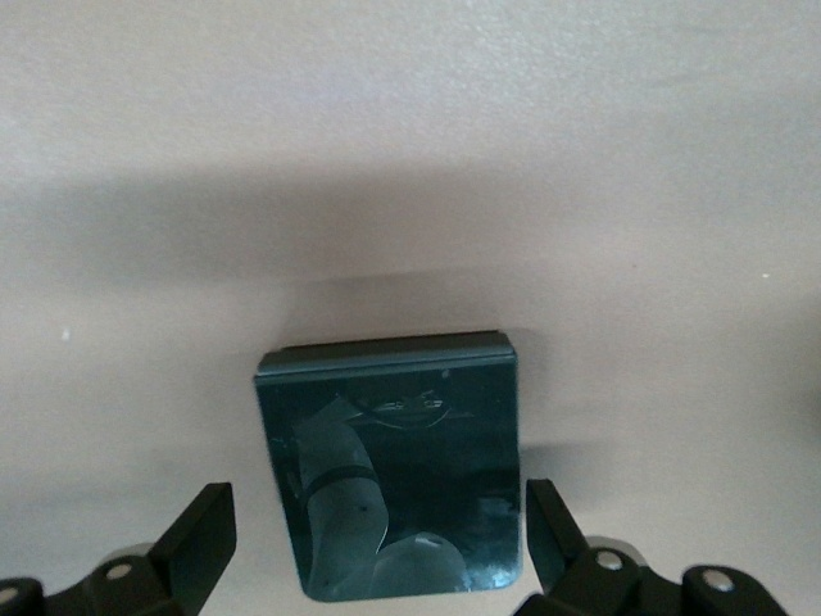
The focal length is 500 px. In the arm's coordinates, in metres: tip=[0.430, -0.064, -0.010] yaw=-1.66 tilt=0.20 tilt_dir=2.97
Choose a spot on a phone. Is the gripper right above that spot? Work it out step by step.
Phone: pixel (391, 475)
Where the gripper would land: (380, 490)
Offset right in the image ~ 0.005 m
Offset up in the image ~ 0.016 m
Image right, in the arm's axes = (cos(yaw), sin(yaw)) = (cos(-1.66), sin(-1.66)) = (-0.089, -0.996)
Image up, in the arm's axes = (-sin(yaw), cos(yaw)) = (0.996, -0.089)
Move = offset right * image right + offset up * image up = 0.005 * (-0.089, -0.996) + 0.016 * (0.996, -0.089) = (0.015, -0.006) m
Target = tip + move = (0.430, -0.064) + (0.015, -0.006) = (0.445, -0.070) m
Distance to move = sqrt(0.015**2 + (-0.006)**2) = 0.016 m
Lined up (within 0.02 m)? 0.016 < 0.02, so yes
